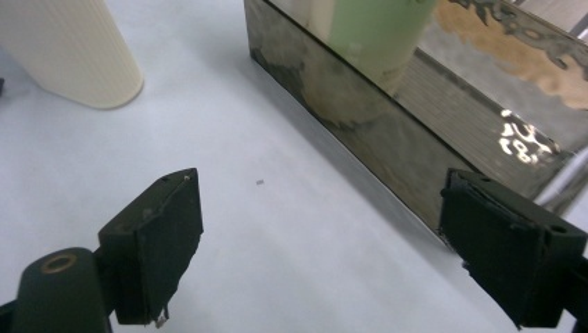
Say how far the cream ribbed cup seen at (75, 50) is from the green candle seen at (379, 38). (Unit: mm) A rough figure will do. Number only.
204

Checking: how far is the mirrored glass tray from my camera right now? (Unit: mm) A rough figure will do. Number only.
273

